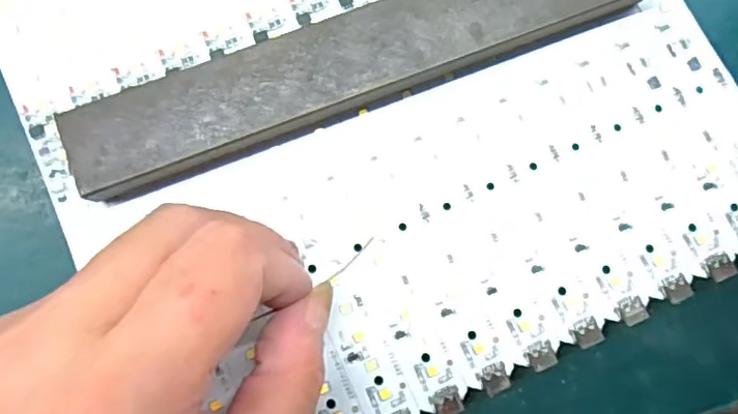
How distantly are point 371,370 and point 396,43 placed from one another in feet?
0.360

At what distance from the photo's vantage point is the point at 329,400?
0.194 m

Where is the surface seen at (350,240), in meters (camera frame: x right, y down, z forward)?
(-0.006, 0.012, 0.204)

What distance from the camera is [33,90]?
0.206 metres

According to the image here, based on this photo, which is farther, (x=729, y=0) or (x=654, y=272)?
(x=729, y=0)

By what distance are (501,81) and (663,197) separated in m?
0.070

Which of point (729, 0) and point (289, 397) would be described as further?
point (729, 0)

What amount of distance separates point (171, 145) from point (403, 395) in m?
0.112

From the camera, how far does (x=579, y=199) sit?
0.207 meters

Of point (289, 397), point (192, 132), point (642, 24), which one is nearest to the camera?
point (289, 397)

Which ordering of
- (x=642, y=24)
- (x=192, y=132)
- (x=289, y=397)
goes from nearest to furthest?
(x=289, y=397) < (x=192, y=132) < (x=642, y=24)

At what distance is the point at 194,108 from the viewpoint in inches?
7.52

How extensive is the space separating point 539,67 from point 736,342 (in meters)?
0.124

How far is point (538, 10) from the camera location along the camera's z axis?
200 mm

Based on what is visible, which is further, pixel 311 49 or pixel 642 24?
pixel 642 24

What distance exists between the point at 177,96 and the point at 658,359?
19.4cm

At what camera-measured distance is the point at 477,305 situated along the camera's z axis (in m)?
0.200

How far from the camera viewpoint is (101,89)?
208mm

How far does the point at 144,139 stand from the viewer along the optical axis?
19.0 cm

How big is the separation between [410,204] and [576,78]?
0.077m

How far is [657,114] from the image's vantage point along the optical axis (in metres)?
0.212

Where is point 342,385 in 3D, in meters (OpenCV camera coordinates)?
(-0.009, 0.059, 0.196)

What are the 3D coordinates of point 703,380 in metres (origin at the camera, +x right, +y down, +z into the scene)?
(0.121, 0.063, 0.218)
